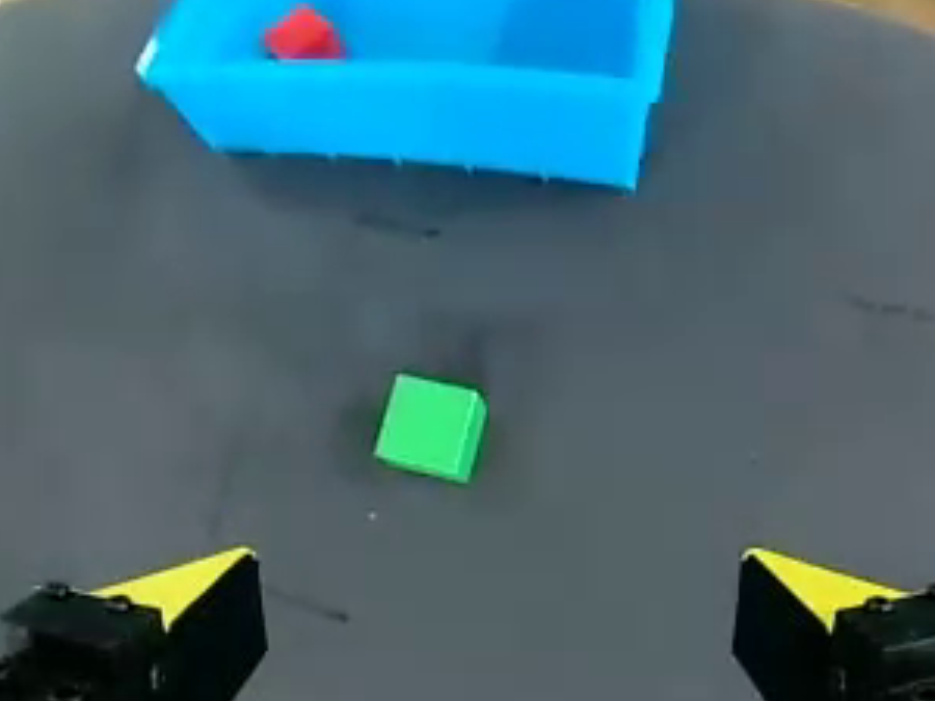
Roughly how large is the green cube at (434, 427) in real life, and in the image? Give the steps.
Actual size ≈ 3.3 cm
Endpoints: (384, 414), (477, 439)
Size in the image = √((477 - 384)² + (439 - 414)²) = 96 px
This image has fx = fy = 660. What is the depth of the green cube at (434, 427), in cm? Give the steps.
Depth = focal length · actual size / size in the image = 660 · 3.3 / 96 = 22.7 cm
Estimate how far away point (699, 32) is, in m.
0.299
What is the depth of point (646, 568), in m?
0.222
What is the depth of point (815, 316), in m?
0.247
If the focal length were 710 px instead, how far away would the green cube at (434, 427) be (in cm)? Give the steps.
Depth = focal length · actual size / size in the image = 710 · 3.3 / 96 = 24.4 cm
